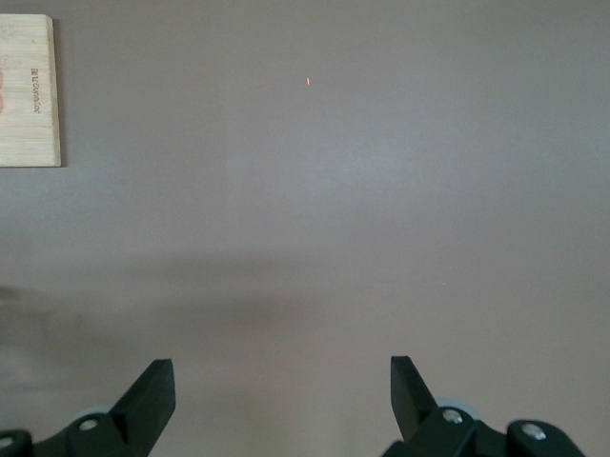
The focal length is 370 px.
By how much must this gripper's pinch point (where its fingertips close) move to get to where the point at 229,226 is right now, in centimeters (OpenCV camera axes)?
(-12.3, -6.6, 46.7)

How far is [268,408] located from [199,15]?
0.685 meters

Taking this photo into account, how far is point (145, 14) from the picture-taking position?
0.600 meters

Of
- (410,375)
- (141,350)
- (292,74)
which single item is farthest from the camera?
(141,350)

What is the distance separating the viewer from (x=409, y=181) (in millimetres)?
626

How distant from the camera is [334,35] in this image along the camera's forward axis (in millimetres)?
605

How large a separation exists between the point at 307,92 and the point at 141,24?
0.966ft

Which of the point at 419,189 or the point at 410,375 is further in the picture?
the point at 419,189

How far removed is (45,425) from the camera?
2.159ft

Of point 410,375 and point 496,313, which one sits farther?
point 496,313

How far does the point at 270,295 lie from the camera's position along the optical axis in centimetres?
64.2

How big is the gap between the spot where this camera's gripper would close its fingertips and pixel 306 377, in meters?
0.532

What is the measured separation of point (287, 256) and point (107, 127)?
14.70 inches

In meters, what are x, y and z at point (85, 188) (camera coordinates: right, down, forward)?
(-0.378, -0.070, 0.623)

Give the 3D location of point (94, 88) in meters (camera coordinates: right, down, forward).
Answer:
(-0.354, -0.237, 0.609)

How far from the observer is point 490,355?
653 mm

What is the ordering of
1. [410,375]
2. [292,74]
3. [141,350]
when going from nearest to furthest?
[410,375]
[292,74]
[141,350]

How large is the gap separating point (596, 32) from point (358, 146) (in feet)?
1.421

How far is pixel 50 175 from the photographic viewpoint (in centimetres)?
62.1

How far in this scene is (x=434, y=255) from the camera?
2.092 ft

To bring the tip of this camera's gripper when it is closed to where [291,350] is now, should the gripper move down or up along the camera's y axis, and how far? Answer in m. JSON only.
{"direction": "down", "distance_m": 0.154}

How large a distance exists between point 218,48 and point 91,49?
210 millimetres

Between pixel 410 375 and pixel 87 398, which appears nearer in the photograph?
pixel 410 375

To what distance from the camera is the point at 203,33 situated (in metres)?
0.603

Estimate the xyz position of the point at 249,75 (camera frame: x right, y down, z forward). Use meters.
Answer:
(-0.096, -0.256, 0.609)

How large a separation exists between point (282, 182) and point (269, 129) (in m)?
0.092

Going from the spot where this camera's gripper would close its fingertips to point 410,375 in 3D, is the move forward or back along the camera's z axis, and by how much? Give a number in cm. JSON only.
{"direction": "back", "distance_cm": 3.5}
